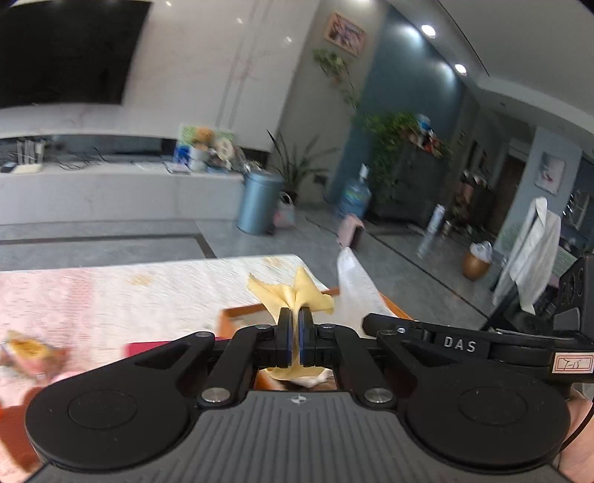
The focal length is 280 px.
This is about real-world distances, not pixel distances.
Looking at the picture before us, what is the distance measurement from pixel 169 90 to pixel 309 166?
4.425 ft

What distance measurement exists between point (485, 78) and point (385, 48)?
2.007 m

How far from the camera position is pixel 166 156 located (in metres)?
1.663

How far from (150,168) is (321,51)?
1.600 m

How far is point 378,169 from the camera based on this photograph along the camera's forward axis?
8.804 ft

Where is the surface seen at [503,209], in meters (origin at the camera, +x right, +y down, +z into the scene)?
(4.190, -0.801, 4.433)

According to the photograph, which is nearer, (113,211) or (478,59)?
(113,211)

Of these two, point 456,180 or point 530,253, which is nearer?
point 530,253

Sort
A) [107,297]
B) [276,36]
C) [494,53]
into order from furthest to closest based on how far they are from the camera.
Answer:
[494,53] → [276,36] → [107,297]

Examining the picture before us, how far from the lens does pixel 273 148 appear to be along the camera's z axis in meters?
2.084

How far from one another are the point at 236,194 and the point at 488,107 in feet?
14.460

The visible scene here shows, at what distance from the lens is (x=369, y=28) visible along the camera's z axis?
1.875 metres

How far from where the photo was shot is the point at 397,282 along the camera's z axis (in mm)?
1784

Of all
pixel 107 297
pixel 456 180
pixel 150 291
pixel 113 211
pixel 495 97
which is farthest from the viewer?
pixel 456 180

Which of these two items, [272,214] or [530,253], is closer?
[530,253]

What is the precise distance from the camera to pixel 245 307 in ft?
1.129

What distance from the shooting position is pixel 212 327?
1.455 ft

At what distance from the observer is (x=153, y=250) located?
1307 millimetres

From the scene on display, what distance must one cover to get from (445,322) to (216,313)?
1.487m

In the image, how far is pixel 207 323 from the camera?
0.449m

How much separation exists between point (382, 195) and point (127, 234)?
235.0 centimetres

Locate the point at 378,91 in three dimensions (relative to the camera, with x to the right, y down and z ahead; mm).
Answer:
(792, -1551, 2322)

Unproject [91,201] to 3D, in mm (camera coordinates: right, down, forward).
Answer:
(-1198, -276, 1271)
